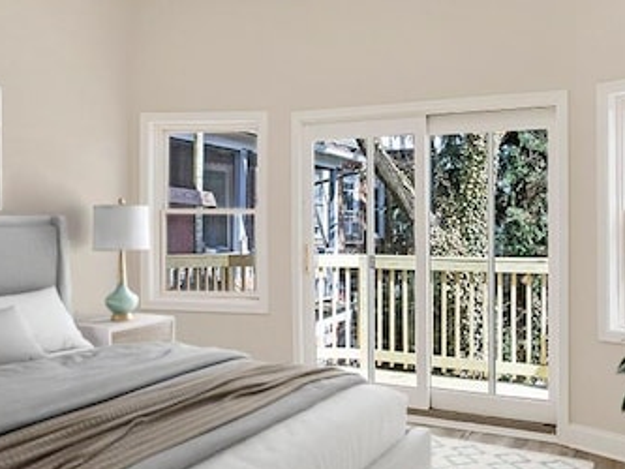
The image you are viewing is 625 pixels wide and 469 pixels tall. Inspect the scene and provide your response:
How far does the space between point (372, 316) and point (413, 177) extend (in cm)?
96

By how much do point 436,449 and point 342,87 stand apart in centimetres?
233

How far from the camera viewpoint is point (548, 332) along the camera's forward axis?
4043 mm

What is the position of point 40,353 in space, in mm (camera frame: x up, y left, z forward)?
(-550, 1258, 3345)

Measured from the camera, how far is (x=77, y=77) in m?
4.62

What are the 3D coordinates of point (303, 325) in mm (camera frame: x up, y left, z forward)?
(-612, 55, 4714)

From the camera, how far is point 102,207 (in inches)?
173

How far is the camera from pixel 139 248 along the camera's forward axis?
4430mm

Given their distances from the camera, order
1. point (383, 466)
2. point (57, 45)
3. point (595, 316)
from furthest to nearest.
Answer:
point (57, 45)
point (595, 316)
point (383, 466)

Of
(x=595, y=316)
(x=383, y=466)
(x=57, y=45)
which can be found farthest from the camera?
(x=57, y=45)

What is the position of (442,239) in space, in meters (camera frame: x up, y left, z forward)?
(-0.03, -0.83, 4.34)

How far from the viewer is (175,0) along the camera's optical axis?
16.2 feet

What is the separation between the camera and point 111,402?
2559 millimetres

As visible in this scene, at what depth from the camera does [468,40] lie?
412 cm

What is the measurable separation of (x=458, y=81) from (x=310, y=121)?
105 centimetres

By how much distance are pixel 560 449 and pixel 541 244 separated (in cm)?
116

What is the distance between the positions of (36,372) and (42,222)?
5.22 ft

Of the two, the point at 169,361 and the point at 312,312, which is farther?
the point at 312,312

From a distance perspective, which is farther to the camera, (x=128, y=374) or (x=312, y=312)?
(x=312, y=312)

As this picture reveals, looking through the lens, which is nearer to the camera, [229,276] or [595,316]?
[595,316]

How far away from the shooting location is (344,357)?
473 cm

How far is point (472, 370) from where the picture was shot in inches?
170

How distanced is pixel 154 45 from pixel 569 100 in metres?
2.92
